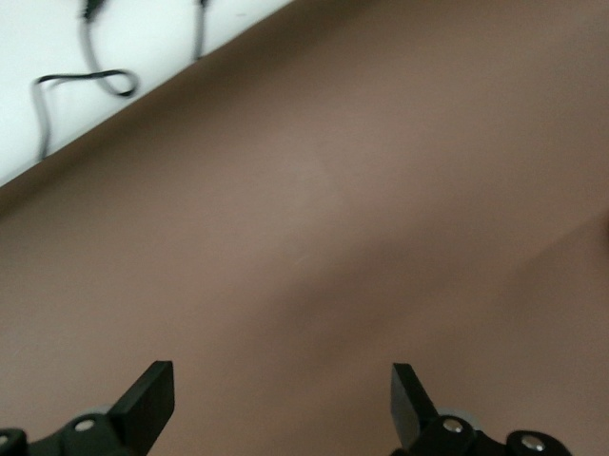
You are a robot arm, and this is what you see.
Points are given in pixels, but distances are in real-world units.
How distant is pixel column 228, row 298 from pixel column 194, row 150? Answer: 193 millimeters
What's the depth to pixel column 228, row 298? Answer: 478 millimeters
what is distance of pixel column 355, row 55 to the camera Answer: 445 millimeters
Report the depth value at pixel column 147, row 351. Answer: 487 millimeters
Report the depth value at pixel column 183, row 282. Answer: 477 millimeters
